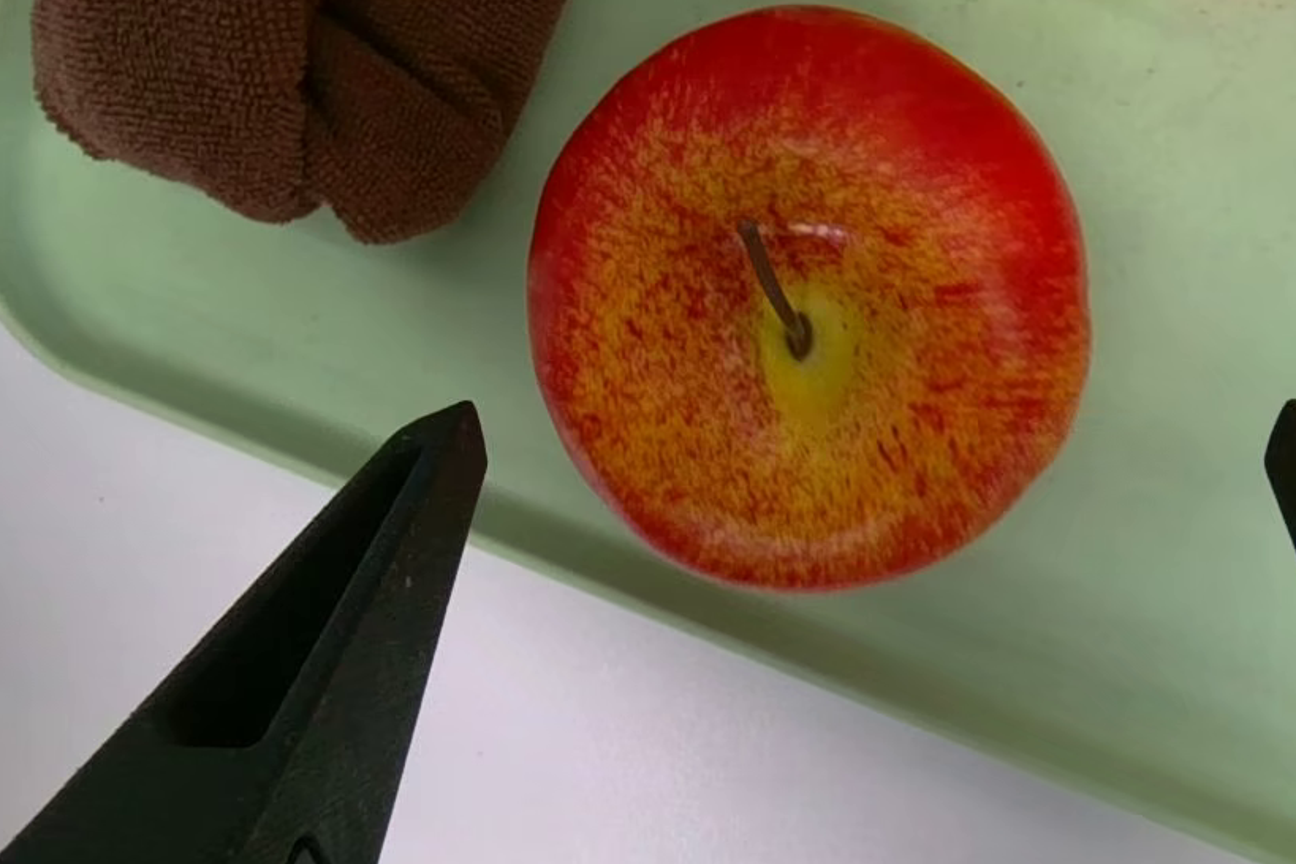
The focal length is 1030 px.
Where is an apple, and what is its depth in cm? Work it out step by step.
Pixel: (814, 325)
Opposite edges: (785, 6), (828, 587)
Size in pixels = √((828 − 785)² + (587 − 6)²) = 583 px
Physical size ≈ 7.1 cm
Distance = focal length × physical size / size in pixels = 1030 × 7.1 / 583 = 12.5 cm
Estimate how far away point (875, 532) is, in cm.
12.9
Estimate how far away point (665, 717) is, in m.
0.209
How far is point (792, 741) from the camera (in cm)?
20.7
